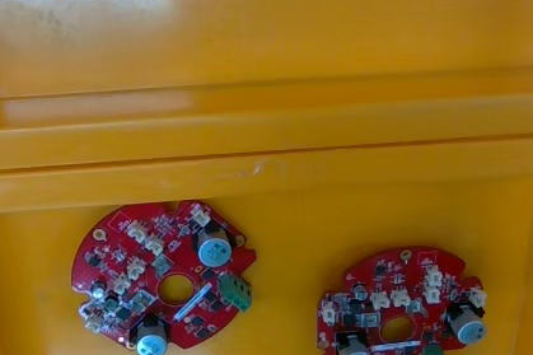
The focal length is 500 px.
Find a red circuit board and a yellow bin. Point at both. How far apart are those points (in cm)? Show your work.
Red circuit board: at (108, 255), depth ≈ 25.0 cm
Yellow bin: at (327, 55), depth ≈ 23.5 cm
Offset in the image plane ≈ 14.3 cm
Depth offset = 25.0 − 23.5 = 1.5 cm
Distance = √(offset in the image plane² + depth offset²) = √(14.3² + 1.5²) = 14.4 cm
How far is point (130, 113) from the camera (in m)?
0.191
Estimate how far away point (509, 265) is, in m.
0.279
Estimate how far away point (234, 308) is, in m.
0.275
